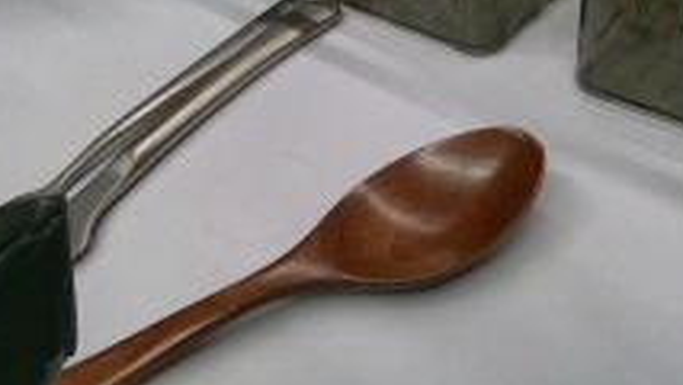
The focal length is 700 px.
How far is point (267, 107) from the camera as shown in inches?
9.67

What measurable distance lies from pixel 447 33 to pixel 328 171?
0.07m

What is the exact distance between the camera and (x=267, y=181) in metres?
0.22

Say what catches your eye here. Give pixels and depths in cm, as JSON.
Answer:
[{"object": "fork", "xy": [117, 152], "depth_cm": 23.5}, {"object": "wooden spoon", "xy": [357, 248], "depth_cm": 17.9}]

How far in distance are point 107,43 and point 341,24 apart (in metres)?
0.10

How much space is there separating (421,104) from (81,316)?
12.4 centimetres

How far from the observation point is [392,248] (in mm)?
177

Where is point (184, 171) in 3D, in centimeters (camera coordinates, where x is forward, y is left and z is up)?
(22.9, 5.2, 0.7)

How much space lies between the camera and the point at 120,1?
12.52 inches

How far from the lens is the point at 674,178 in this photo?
0.19 meters

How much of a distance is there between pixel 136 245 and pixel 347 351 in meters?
0.08

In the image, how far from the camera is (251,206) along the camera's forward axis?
0.21 m

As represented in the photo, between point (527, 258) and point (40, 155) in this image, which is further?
point (40, 155)

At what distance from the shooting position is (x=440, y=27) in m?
0.25

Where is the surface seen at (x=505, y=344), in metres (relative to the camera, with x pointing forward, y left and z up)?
(0.167, -0.039, -0.036)

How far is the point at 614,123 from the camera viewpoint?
212 mm

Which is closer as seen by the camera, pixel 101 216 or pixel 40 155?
pixel 101 216

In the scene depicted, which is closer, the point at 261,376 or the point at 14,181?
the point at 261,376
